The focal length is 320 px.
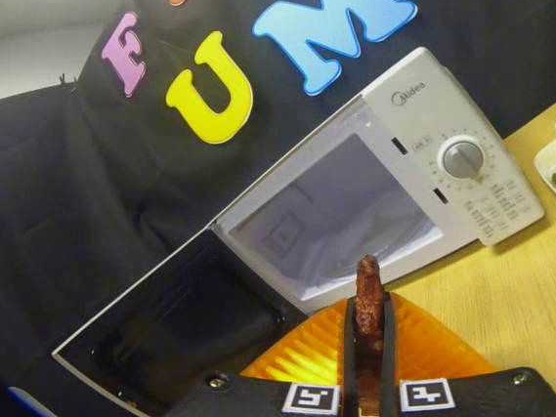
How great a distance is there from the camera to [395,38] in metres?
0.58

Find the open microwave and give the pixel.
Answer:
[408, 184]

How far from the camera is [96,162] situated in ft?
3.79

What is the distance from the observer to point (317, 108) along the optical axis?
0.74m

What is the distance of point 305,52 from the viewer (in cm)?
69.5

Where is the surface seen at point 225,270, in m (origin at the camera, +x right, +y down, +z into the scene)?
(-0.080, 0.102, 0.456)

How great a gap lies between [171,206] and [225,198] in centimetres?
25.6

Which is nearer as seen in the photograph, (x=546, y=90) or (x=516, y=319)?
(x=516, y=319)

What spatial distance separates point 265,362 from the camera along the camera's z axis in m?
0.09

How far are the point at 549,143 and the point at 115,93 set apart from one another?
4.530 ft

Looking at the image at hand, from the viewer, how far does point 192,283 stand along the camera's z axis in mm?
404

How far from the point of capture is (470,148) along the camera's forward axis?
236 mm

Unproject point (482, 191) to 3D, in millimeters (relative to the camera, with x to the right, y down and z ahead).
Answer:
(188, -14, 254)

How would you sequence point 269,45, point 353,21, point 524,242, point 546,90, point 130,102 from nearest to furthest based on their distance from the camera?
1. point 524,242
2. point 546,90
3. point 353,21
4. point 269,45
5. point 130,102

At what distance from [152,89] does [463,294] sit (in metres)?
1.11

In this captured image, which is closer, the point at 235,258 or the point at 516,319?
the point at 516,319

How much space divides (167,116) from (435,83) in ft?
3.13

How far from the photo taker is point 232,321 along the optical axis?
0.41 metres
